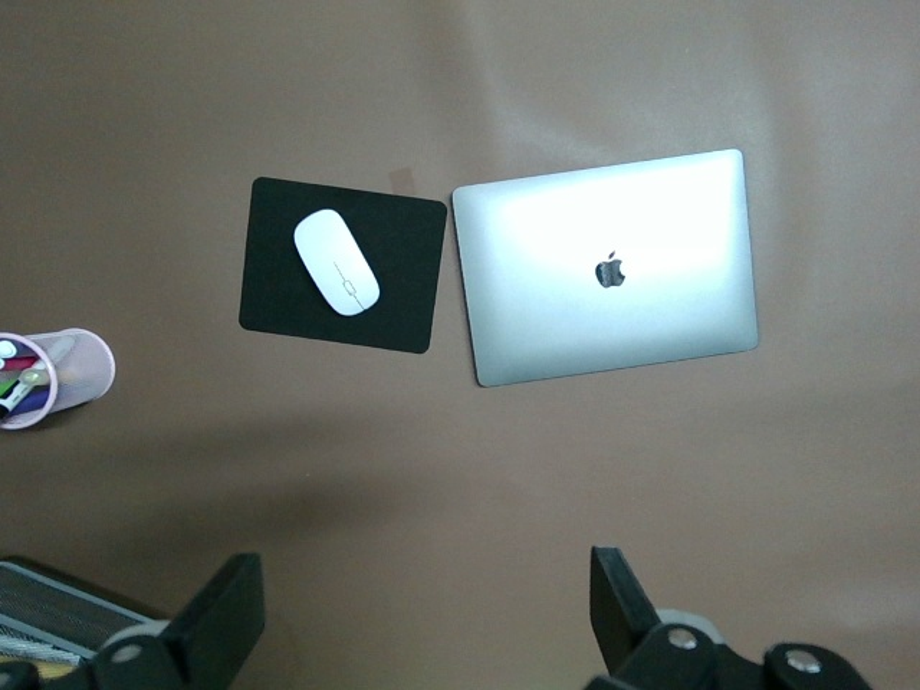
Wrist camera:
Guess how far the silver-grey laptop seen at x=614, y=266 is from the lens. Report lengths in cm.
Roughly 58.4 centimeters from the viewpoint.
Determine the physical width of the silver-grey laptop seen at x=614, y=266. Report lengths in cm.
Maybe 20.9 centimeters.
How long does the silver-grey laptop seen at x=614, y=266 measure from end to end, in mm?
302 millimeters.
